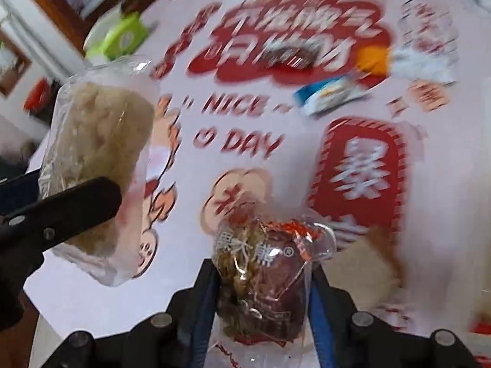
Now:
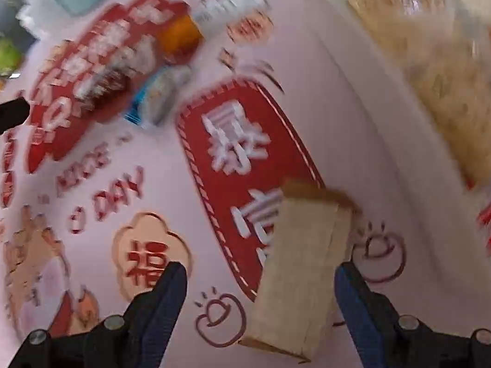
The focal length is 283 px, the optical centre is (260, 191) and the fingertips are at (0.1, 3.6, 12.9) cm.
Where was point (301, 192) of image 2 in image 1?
[377, 242]
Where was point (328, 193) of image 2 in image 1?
[393, 259]
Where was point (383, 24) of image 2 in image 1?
out of view
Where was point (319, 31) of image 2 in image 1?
[477, 138]
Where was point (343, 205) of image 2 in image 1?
[395, 275]
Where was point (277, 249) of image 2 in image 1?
[333, 267]
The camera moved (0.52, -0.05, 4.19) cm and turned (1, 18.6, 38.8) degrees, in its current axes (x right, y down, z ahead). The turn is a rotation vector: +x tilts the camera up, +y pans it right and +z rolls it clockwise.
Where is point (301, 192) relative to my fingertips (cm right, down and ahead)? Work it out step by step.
Match in image 1: (377, 242)
Lens distortion: small
Without the rotation = (377, 242) rotated by (-1, -18.6, -38.8) degrees = (292, 193)
Disparity in x = 292 - 301 = -9 px, too small to triangulate
Estimated depth ≈ 20.6 cm
Right of the camera = (x - centre x) * depth / focal length = (301 - 260) * 20.6 / 283 = 3.0 cm
Down from the camera = (y - centre y) * depth / focal length = (192 - 191) * 20.6 / 283 = 0.1 cm
From the fingertips = (right, down, depth) - fingertips = (3.0, 0.1, 20.6) - (0.1, 3.6, 12.9) = (2.9, -3.5, 7.7) cm
If I closed now, would that point be between the fingertips? no
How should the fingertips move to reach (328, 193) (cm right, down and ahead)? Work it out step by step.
Match in image 1: (393, 259)
Lens distortion: too large to triangulate
Estimated depth ≈ 20.0 cm
Right of the camera ≈ 5.0 cm
Down from the camera ≈ 0.1 cm
From the fingertips = (right, down, depth) - fingertips = (5.0, 0.1, 20.0) - (0.1, 3.6, 12.9) = (4.9, -3.5, 7.1) cm
If I closed now, would that point be between the fingertips? no
